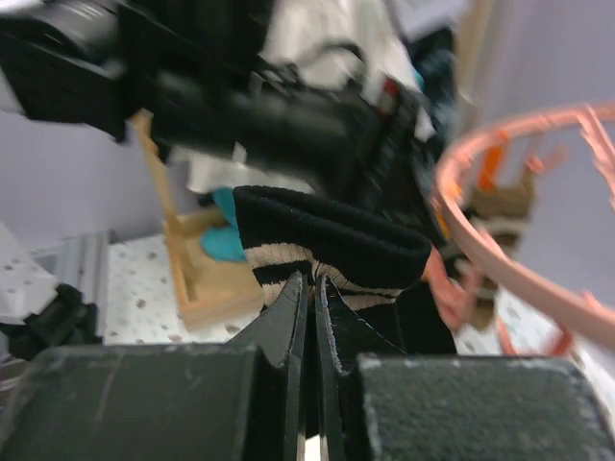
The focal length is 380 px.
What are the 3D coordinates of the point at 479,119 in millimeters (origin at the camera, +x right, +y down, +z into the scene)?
(319, -228, 731)

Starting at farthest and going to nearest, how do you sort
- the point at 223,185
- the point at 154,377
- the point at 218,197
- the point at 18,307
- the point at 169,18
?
the point at 218,197
the point at 223,185
the point at 18,307
the point at 169,18
the point at 154,377

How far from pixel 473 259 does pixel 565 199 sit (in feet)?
1.696

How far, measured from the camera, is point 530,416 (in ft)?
0.099

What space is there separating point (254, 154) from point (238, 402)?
198 mm

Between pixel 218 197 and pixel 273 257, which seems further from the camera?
pixel 218 197

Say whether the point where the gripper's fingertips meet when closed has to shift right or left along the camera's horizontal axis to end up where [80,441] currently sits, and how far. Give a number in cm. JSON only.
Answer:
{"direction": "left", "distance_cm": 1.7}

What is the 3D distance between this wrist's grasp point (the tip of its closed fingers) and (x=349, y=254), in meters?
0.024

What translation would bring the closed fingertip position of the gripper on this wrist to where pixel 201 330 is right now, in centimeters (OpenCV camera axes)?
(-18.0, 13.2, 45.1)

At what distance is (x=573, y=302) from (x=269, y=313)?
0.472 ft

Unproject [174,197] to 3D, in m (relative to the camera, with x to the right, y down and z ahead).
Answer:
(-0.283, -0.078, 0.757)

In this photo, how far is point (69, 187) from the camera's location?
2.301 ft

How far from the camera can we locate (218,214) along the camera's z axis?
2.469ft

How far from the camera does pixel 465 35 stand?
0.616 m

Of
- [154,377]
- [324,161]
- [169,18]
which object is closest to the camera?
[154,377]

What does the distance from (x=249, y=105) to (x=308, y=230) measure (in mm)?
104

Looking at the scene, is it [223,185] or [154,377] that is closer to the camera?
[154,377]

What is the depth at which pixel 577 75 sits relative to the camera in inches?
21.87

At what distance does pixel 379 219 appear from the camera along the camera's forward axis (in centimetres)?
13.2

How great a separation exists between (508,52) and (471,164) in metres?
0.470

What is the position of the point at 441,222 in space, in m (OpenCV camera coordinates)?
(0.086, -0.010, 0.257)

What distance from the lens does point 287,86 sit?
0.701ft

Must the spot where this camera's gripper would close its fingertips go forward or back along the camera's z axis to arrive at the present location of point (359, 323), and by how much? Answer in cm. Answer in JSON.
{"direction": "back", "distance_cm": 5.6}

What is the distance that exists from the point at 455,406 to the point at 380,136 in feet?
0.644

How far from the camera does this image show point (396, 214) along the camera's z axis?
0.249 m

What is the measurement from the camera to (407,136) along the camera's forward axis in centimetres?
21.4

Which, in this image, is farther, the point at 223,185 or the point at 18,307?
the point at 223,185
